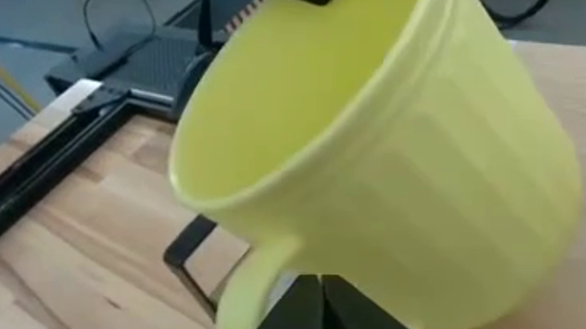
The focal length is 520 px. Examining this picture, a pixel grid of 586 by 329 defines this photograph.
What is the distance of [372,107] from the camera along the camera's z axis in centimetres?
10.2

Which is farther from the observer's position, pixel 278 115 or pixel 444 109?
pixel 278 115

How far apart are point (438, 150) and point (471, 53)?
0.023 m

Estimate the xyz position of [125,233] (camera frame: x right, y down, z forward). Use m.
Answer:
(-0.162, 0.067, 0.490)

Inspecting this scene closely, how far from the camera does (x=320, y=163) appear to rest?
0.342 feet

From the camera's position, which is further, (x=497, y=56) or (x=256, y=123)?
(x=256, y=123)

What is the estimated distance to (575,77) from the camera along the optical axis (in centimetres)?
23.9

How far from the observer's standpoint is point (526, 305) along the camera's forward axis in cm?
16.7

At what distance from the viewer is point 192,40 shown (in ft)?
3.697

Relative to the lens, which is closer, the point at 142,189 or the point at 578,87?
the point at 578,87

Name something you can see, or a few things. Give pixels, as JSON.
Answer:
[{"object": "handle", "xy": [241, 299]}]

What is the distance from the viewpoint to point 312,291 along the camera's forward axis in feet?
0.307

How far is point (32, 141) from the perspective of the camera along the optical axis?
2.216 ft

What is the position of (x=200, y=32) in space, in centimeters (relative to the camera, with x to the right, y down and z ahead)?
(-19.0, -26.7, 107.4)

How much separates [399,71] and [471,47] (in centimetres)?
2.3

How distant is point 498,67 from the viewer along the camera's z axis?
0.124 m

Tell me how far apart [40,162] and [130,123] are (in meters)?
0.117

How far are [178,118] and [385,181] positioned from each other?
19.83 inches
